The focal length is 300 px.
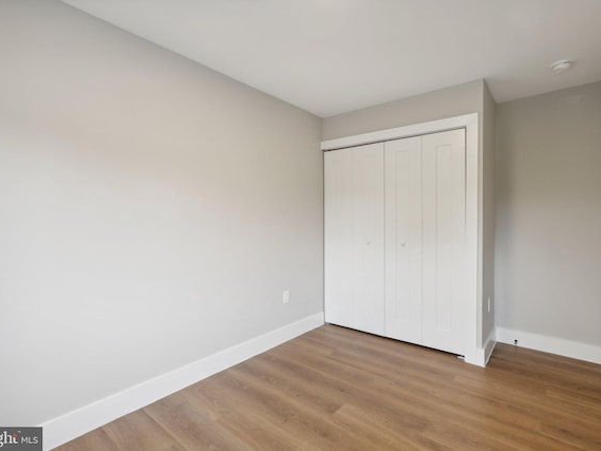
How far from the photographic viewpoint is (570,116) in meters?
2.62

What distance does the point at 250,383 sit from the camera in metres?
2.27

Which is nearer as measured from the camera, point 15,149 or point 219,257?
point 15,149

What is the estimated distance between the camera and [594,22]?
174 cm

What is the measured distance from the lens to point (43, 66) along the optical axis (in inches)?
63.9

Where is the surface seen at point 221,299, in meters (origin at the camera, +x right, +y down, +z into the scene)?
(-0.64, 0.60, 2.49)

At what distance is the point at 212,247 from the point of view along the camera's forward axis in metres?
2.41

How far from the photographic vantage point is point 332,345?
2.93 m

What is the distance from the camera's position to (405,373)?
2.38 meters

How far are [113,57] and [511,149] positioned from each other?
132 inches

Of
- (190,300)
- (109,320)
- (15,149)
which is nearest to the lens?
(15,149)

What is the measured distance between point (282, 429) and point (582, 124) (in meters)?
3.38

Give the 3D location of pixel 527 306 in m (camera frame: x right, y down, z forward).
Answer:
(2.17, 0.78, 2.84)

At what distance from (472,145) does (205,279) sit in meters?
2.42

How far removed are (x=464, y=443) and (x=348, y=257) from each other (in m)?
1.95

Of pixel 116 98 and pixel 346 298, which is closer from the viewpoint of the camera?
pixel 116 98

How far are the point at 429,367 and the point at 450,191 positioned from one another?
1.49 metres

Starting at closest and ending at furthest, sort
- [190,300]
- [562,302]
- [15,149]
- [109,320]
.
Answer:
[15,149], [109,320], [190,300], [562,302]

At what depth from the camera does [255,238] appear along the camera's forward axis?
2745 mm

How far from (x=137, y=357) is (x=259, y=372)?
908 mm

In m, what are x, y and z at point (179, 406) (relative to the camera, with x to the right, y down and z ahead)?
(-0.80, 1.19, 2.02)

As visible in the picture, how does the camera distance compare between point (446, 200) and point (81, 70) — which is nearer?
point (81, 70)

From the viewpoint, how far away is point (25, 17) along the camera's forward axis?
5.14 ft
